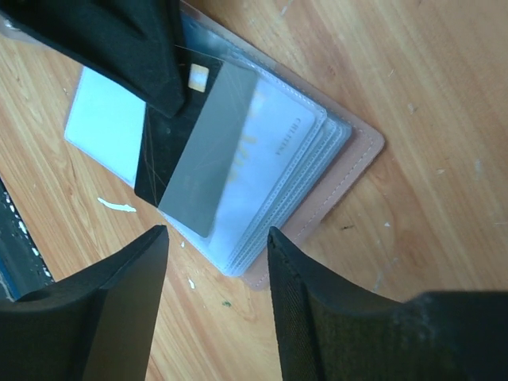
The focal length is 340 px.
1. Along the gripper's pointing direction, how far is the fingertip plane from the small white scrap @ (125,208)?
5.3 cm forward.
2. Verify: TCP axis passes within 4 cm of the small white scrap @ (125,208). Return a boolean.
false
